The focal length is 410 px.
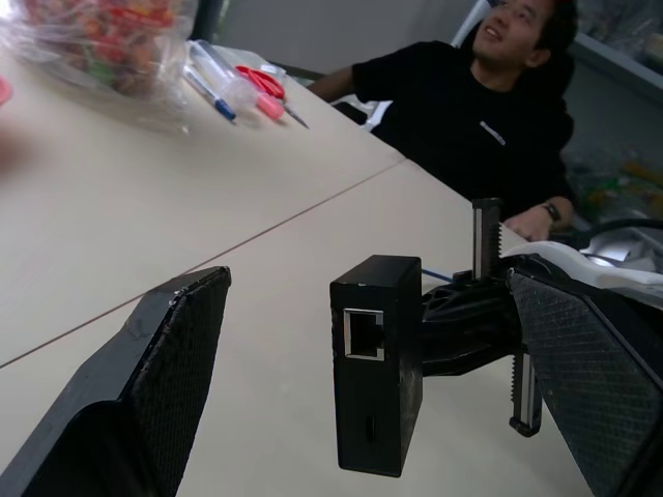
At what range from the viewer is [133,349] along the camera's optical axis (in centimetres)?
6.4

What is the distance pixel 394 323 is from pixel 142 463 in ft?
0.207

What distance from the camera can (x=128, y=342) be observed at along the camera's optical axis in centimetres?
6.6

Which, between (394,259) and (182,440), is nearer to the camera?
(182,440)

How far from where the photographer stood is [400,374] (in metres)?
0.106

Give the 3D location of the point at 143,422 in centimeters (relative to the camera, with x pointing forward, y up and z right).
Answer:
(6.1, -2.6, -2.8)

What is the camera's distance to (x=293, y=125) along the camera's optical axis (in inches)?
22.00

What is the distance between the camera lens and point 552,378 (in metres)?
0.083

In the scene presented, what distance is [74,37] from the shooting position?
312mm

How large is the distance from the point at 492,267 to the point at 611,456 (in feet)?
0.366

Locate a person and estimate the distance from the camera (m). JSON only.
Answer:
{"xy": [466, 113], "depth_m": 0.919}

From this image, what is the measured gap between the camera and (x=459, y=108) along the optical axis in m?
0.921

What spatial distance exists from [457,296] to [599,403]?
102 mm

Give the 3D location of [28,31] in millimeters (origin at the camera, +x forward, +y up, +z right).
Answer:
(307, 166, -229)

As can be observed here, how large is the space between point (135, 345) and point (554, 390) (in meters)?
0.080

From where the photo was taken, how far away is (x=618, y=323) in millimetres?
68

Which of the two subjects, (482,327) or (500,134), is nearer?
(482,327)

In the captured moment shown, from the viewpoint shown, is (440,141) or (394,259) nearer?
(394,259)
